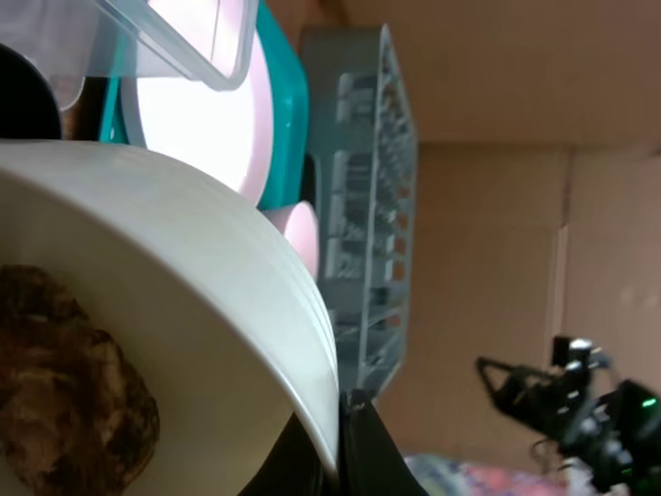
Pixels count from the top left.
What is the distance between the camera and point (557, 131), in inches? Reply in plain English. I'd estimate 39 inches.
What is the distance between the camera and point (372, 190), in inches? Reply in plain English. I'd estimate 21 inches.
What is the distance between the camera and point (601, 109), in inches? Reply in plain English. I'd estimate 34 inches.
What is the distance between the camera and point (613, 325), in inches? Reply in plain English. I'd estimate 40 inches.
